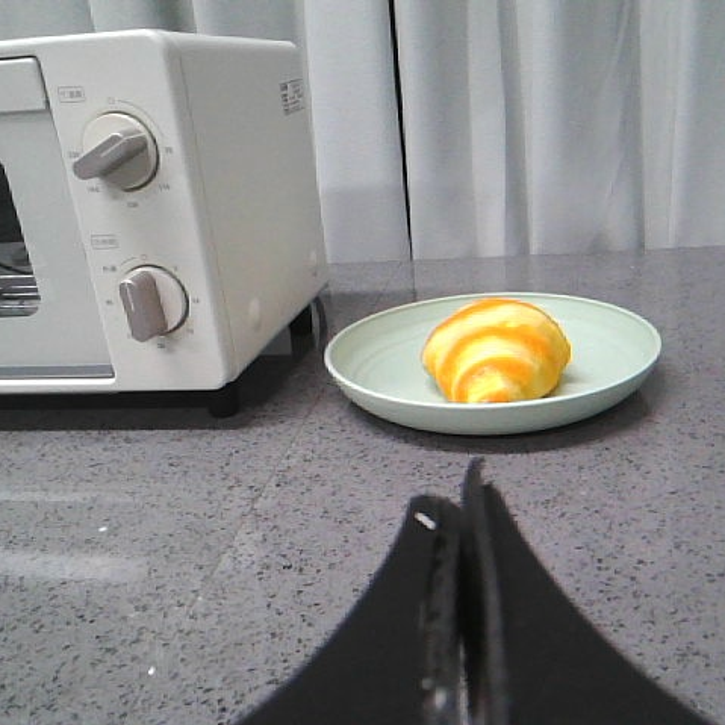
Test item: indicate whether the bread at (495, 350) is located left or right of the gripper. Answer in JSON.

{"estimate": "right"}

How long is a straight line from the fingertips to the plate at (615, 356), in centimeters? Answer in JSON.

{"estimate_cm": 35.4}

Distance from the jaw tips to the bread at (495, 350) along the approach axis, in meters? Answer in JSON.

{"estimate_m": 0.266}

